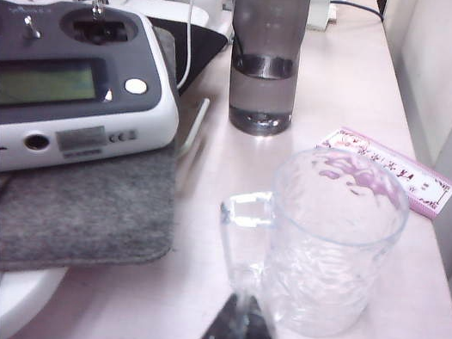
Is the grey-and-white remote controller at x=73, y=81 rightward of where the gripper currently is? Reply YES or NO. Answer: NO.
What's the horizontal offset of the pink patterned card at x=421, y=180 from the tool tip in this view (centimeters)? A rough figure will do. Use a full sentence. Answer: The lateral move that lines the hand up with the pink patterned card at x=421, y=180 is 14 cm to the right.
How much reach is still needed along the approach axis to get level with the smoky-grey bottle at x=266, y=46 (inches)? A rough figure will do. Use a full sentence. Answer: Ignoring sideways offset, the smoky-grey bottle at x=266, y=46 is ahead of the fingertips along the approach axis by 12 in.
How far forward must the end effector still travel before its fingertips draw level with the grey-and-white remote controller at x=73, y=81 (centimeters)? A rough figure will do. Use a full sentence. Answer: The approach-axis offset between the TCP and the grey-and-white remote controller at x=73, y=81 is 17 cm.
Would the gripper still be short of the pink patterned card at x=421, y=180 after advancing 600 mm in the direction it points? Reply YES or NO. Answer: NO.
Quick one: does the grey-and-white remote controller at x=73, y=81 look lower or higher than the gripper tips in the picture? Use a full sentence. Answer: In the picture, the grey-and-white remote controller at x=73, y=81 appears higher than the gripper tips.
